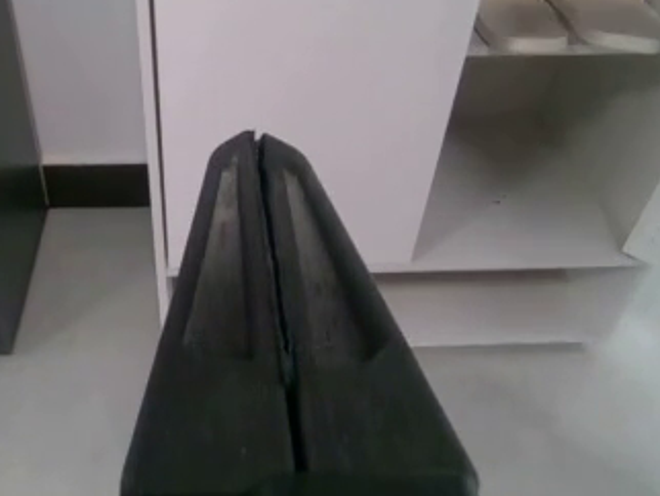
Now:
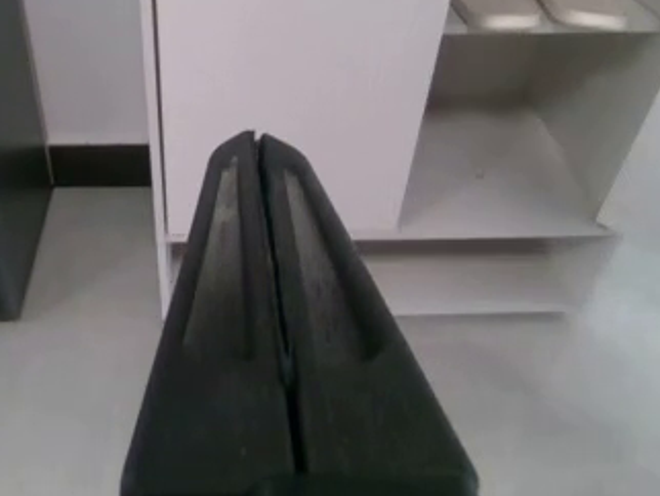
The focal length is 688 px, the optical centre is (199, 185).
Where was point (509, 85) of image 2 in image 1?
[526, 102]
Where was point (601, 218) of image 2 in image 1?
[628, 247]
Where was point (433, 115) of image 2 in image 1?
[452, 139]
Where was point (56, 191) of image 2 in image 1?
[51, 213]
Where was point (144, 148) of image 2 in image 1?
[142, 167]
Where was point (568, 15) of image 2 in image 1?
[596, 35]
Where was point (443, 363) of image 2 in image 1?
[460, 401]
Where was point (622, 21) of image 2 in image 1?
[654, 42]
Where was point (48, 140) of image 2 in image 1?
[42, 159]
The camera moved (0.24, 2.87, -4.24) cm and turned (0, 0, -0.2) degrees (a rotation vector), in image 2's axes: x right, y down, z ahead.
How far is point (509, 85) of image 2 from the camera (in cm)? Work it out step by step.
Same point in image 1: (526, 102)
Lens distortion: small
Corrected for the turn = (526, 102) rotated by (0, 0, 0.2) degrees = (526, 103)
Parallax in y = 103 - 85 = 18 px
Pixels from centre = 103 - 185 = -82 px
Depth = (focal length * move down - pixels from centre * move ahead) / parallax = (688 * 2.87 - (-82) * (-4.24)) / 18 = (1974.56 - 347.68) / 18 = 1626.88 / 18 = 90.4 cm
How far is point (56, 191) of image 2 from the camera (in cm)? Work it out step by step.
Same point in image 1: (51, 213)
Lens distortion: small
Corrected for the turn = (51, 213) rotated by (0, 0, 0.2) degrees = (51, 212)
Parallax in y = 212 - 191 = 21 px
Pixels from centre = 212 - 185 = 27 px
Depth = (focal length * move down - pixels from centre * move ahead) / parallax = (688 * 2.87 - 27 * (-4.24)) / 21 = (1974.56 - (-114.48)) / 21 = 2089.04 / 21 = 99.5 cm
